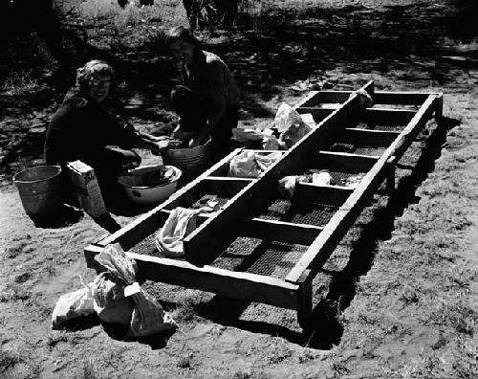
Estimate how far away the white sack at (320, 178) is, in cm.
462.5
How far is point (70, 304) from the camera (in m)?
3.359
